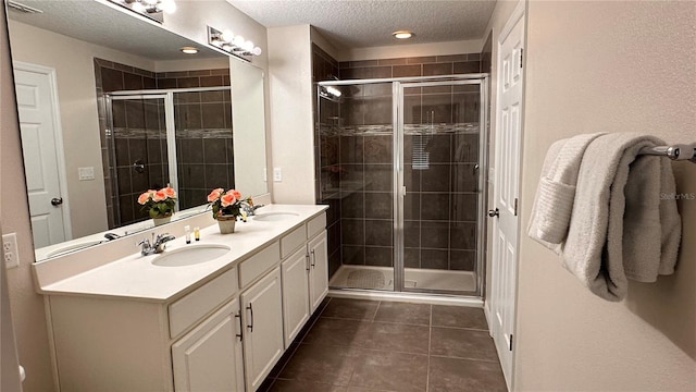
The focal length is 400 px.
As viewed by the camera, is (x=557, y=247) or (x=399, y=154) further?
(x=399, y=154)

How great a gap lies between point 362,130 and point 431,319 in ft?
6.48

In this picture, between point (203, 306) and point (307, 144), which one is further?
point (307, 144)

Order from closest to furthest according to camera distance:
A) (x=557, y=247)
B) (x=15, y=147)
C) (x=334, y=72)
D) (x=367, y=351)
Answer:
1. (x=557, y=247)
2. (x=15, y=147)
3. (x=367, y=351)
4. (x=334, y=72)

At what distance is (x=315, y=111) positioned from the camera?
3531 mm

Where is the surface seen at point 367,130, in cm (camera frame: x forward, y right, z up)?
(409, 20, 68)

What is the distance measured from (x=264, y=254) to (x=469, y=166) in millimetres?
2283

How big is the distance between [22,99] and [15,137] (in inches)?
5.9

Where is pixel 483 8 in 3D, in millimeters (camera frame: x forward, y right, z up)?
(3002, 1028, 1425)

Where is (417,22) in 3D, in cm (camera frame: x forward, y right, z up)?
(332, 58, 146)

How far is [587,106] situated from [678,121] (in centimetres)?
46

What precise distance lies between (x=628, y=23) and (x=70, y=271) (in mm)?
2053

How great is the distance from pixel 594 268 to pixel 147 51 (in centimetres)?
235

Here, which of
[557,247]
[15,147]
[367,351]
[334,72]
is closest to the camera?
[557,247]

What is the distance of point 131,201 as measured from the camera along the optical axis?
203cm

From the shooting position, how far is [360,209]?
13.8ft

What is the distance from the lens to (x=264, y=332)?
7.25ft

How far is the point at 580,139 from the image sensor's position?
87 cm

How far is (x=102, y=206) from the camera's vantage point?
6.10ft

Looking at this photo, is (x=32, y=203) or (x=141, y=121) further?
(x=141, y=121)

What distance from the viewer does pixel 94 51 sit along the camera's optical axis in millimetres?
1827

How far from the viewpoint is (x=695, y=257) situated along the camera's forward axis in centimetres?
66

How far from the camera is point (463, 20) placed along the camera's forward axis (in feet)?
10.8
